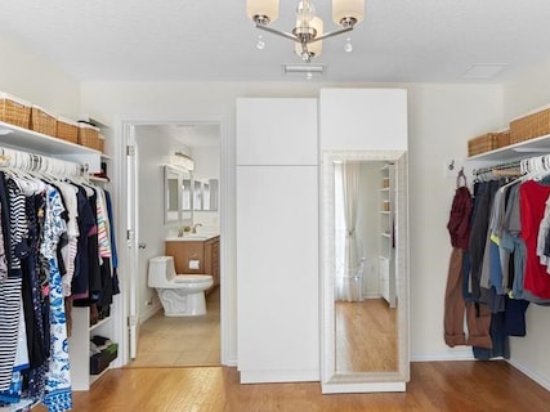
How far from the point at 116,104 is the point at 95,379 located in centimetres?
222

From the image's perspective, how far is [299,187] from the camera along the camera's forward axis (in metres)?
3.24

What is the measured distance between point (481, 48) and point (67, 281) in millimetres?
2998

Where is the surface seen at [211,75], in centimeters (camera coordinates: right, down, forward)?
(-50, -105, 357)

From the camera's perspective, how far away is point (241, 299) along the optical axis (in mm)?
3232

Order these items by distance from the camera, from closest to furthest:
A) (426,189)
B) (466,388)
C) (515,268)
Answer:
1. (515,268)
2. (466,388)
3. (426,189)

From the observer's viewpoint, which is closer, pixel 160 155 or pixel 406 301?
pixel 406 301

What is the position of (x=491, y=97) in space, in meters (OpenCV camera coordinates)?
(1.91, -0.96, 3.67)

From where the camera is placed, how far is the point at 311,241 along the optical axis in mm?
3235

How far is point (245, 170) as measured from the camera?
10.7ft

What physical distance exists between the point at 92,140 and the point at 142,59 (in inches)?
28.0

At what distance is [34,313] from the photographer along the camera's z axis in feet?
7.02

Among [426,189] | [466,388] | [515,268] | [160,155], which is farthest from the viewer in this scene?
[160,155]

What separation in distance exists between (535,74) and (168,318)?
4.53 meters

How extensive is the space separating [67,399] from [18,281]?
0.72 m

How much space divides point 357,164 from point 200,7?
4.64ft

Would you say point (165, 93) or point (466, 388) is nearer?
point (466, 388)

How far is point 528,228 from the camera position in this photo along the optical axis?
2.33 metres

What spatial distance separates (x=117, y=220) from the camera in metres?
3.75

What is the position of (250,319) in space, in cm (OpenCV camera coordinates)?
(-18, 86, 323)

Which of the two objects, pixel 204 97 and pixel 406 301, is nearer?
pixel 406 301

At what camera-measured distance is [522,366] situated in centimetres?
330

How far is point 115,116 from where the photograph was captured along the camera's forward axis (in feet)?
12.4
